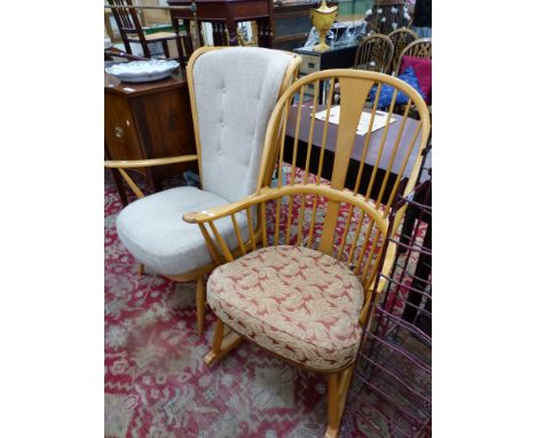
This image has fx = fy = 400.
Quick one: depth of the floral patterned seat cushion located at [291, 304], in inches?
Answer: 42.1 inches
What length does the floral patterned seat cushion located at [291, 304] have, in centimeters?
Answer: 42.8 centimeters
